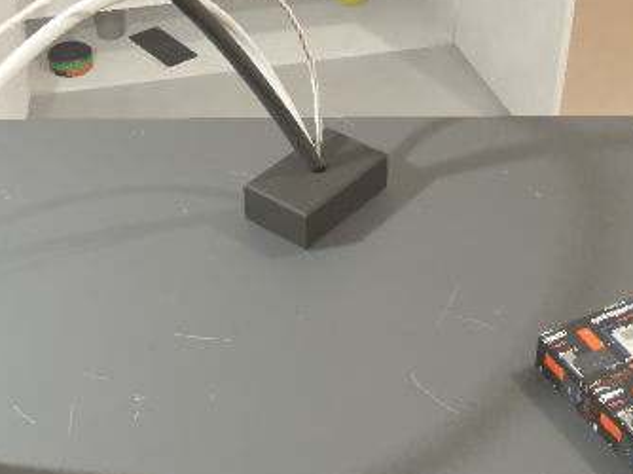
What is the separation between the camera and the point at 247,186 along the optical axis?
889 millimetres

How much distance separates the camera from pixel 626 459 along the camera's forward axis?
0.732 m

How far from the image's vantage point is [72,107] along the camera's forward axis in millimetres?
2332

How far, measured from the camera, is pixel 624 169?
0.958m

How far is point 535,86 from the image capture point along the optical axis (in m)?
2.184

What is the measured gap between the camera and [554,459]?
0.736 meters
